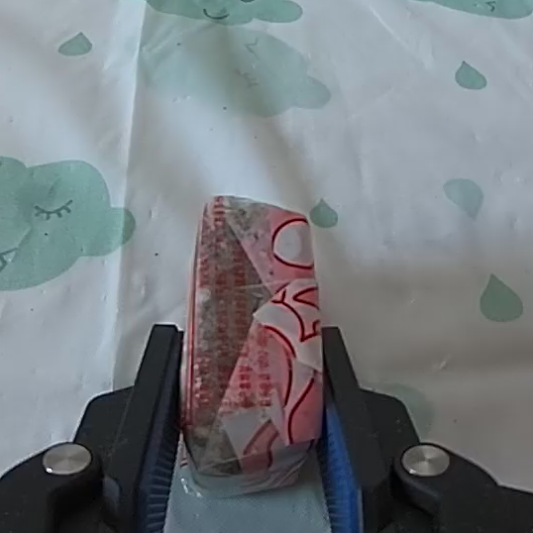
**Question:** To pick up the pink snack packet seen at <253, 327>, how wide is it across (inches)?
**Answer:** 0.9

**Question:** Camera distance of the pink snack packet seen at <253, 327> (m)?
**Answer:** 0.101

